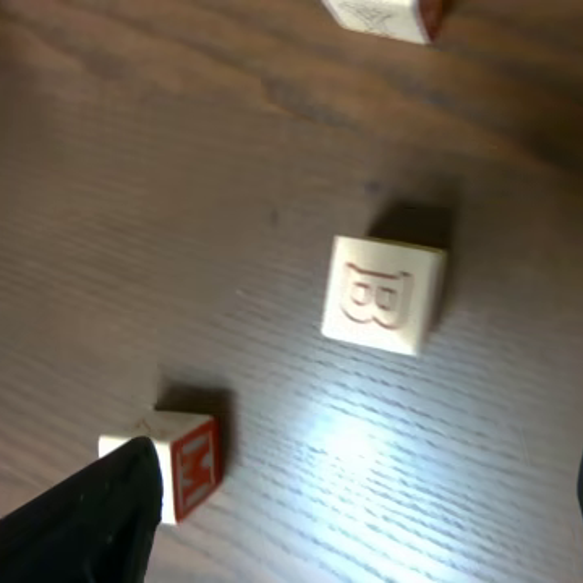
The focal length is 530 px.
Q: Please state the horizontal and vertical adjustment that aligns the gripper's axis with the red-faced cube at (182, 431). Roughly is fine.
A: left 6 cm, down 5 cm
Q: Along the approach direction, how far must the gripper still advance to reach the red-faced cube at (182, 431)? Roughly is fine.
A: approx. 8 cm
